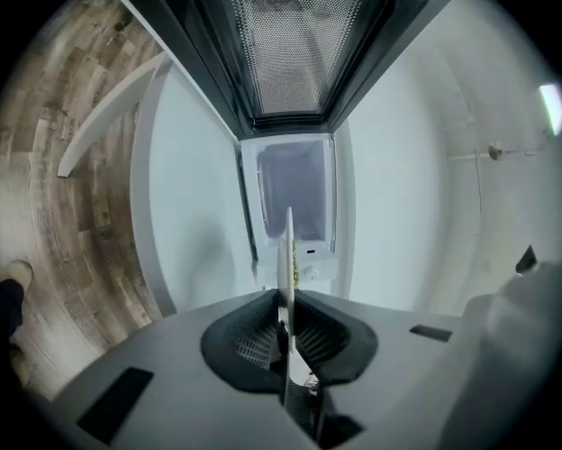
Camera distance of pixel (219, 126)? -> 0.213 m
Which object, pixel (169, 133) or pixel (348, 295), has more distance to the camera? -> pixel (348, 295)
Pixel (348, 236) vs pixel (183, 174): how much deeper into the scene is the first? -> 1.081 m
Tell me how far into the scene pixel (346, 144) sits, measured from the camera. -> 1.009 m
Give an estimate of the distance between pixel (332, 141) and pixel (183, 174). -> 0.336 m
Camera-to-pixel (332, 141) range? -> 0.302 m
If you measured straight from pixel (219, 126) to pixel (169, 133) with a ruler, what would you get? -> 0.149 m
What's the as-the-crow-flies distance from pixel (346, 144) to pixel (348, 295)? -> 1.462 m
